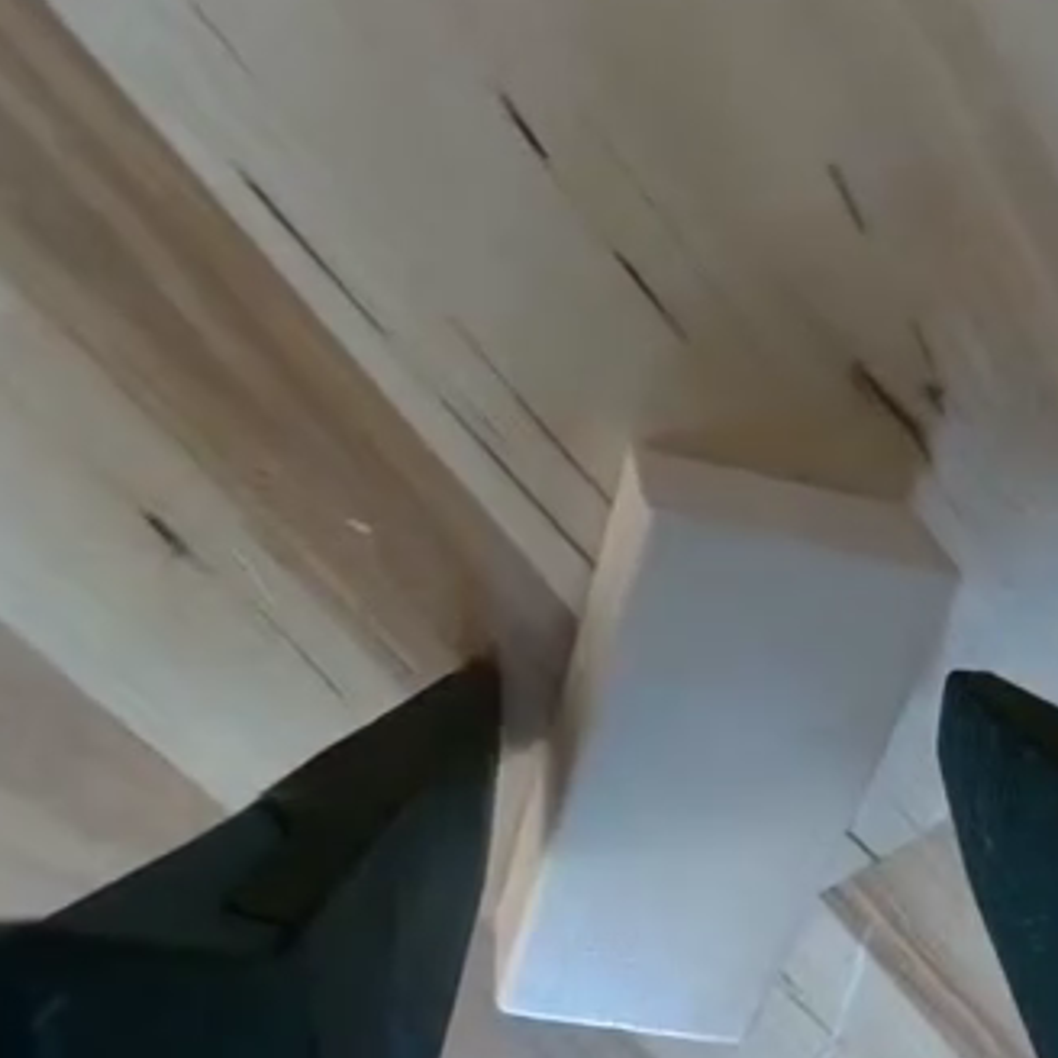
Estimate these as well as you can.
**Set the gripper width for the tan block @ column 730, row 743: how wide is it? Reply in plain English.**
I'd put it at 29 millimetres.

